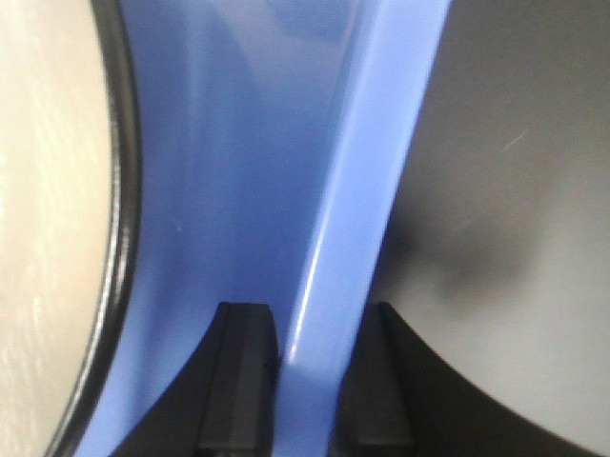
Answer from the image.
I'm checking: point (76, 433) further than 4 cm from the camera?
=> yep
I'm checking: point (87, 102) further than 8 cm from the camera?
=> yep
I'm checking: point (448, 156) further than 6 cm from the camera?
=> yep
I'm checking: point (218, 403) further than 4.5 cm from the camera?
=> yep
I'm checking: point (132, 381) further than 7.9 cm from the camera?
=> yep
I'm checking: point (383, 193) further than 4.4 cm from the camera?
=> yep
